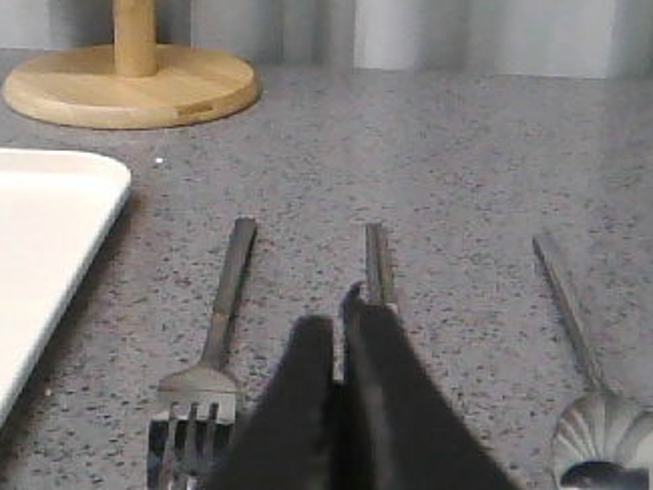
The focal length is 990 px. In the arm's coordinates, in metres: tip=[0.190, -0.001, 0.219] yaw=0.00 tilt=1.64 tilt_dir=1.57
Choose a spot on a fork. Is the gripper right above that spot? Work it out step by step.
Fork: pixel (207, 382)
Spot straight below the gripper: below the image
Gap right in the image: about -0.037 m
Gap up in the image: about 0.154 m
Image right, in the arm's axes = (cos(yaw), sin(yaw)) = (cos(0.00), sin(0.00)) = (1.000, 0.000)
Image up, in the arm's axes = (-sin(yaw), cos(yaw)) = (0.000, 1.000)
Move = gap right * image right + gap up * image up = -0.037 * (1.000, 0.000) + 0.154 * (0.000, 1.000) = (-0.037, 0.154) m
Goal = tip + move = (0.190, -0.001) + (-0.037, 0.154) = (0.153, 0.153) m
Length of the move = sqrt((-0.037)^2 + 0.154^2) = 0.158 m
Lined up (within 0.02 m)? 0.158 >= 0.02, so no
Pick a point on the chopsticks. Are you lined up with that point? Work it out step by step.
Chopsticks: pixel (374, 262)
Spot straight below the gripper: below the image
Gap right in the image: about 0.017 m
Gap up in the image: about 0.259 m
Image right, in the arm's axes = (cos(yaw), sin(yaw)) = (cos(0.00), sin(0.00)) = (1.000, 0.000)
Image up, in the arm's axes = (-sin(yaw), cos(yaw)) = (0.000, 1.000)
Move = gap right * image right + gap up * image up = 0.017 * (1.000, 0.000) + 0.259 * (0.000, 1.000) = (0.017, 0.259) m
Goal = tip + move = (0.190, -0.001) + (0.017, 0.259) = (0.207, 0.258) m
Length of the move = sqrt(0.017^2 + 0.259^2) = 0.260 m
Lined up (within 0.02 m)? 0.260 >= 0.02, so no
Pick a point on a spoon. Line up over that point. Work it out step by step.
Spoon: pixel (599, 416)
Spot straight below the gripper: below the image
Gap right in the image: about 0.081 m
Gap up in the image: about 0.161 m
Image right, in the arm's axes = (cos(yaw), sin(yaw)) = (cos(0.00), sin(0.00)) = (1.000, 0.000)
Image up, in the arm's axes = (-sin(yaw), cos(yaw)) = (0.000, 1.000)
Move = gap right * image right + gap up * image up = 0.081 * (1.000, 0.000) + 0.161 * (0.000, 1.000) = (0.081, 0.161) m
Goal = tip + move = (0.190, -0.001) + (0.081, 0.161) = (0.271, 0.160) m
Length of the move = sqrt(0.081^2 + 0.161^2) = 0.180 m
Lined up already (within 0.02 m)? 0.180 >= 0.02, so no
